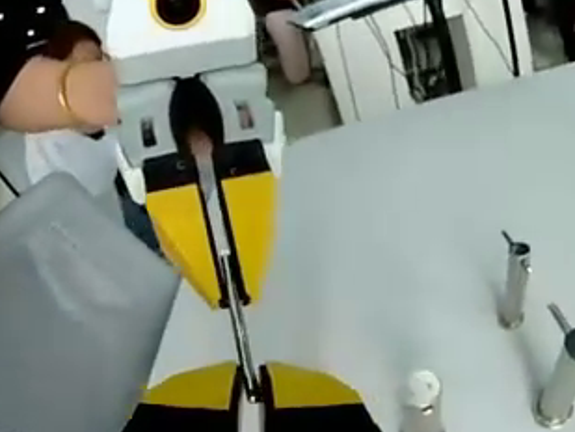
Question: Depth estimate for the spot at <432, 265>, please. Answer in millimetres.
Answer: I'd estimate 301 millimetres.

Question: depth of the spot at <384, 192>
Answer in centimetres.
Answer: The spot at <384, 192> sits about 41.0 centimetres away.

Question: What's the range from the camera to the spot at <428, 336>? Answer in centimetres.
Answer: The spot at <428, 336> sits about 24.8 centimetres away.

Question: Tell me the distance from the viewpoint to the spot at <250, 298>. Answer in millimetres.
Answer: It's roughly 127 millimetres from the lens.

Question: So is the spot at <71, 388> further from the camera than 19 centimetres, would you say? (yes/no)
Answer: yes

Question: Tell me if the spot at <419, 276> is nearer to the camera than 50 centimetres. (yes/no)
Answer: yes

